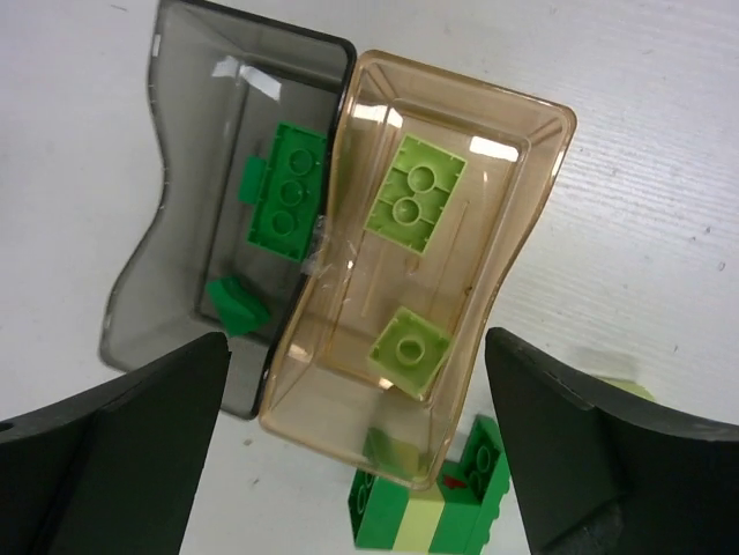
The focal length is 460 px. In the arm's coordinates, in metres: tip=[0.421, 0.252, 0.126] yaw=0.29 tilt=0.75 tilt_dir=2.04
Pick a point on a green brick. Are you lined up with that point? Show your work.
Green brick: at (460, 513)
Spot straight below the gripper: (392, 292)
Offset right in the image ≈ 0.037 m
Offset up in the image ≈ -0.104 m
Image right, in the arm's axes = (cos(yaw), sin(yaw)) = (cos(0.29), sin(0.29)) = (0.958, 0.286)
Image up, in the arm's axes = (-sin(yaw), cos(yaw)) = (-0.286, 0.958)
Move = offset right × image right + offset up × image up = 0.037 × (0.958, 0.286) + (-0.104) × (-0.286, 0.958) = (0.065, -0.089) m
Goal = tip + move = (0.421, 0.252) + (0.065, -0.089) = (0.486, 0.163) m
Length of the move = √(0.065² + (-0.089)²) = 0.110 m
Lined up (within 0.02 m)? 0.110 ≥ 0.02, so no
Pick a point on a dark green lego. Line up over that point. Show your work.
Dark green lego: at (289, 197)
Spot straight below the gripper: (392, 292)
Offset right in the image ≈ -0.051 m
Offset up in the image ≈ 0.051 m
Image right, in the arm's axes = (cos(yaw), sin(yaw)) = (cos(0.29), sin(0.29)) = (0.958, 0.286)
Image up, in the arm's axes = (-sin(yaw), cos(yaw)) = (-0.286, 0.958)
Move = offset right × image right + offset up × image up = -0.051 × (0.958, 0.286) + 0.051 × (-0.286, 0.958) = (-0.063, 0.034) m
Goal = tip + move = (0.421, 0.252) + (-0.063, 0.034) = (0.358, 0.286) m
Length of the move = √((-0.063)² + 0.034²) = 0.072 m
Lined up before moving (within 0.02 m)? 0.072 ≥ 0.02, so no
